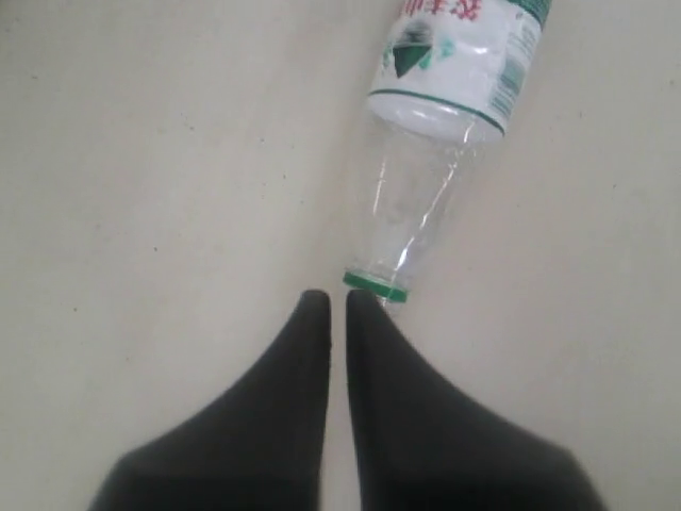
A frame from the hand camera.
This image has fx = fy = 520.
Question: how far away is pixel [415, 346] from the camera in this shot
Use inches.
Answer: 10.9 inches

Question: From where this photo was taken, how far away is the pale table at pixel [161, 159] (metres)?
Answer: 0.301 metres

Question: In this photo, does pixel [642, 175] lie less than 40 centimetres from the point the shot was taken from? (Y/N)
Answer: Y

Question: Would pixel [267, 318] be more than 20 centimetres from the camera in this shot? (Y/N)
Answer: Y

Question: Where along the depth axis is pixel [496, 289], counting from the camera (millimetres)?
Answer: 277 millimetres

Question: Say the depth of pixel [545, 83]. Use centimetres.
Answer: 28.5 centimetres

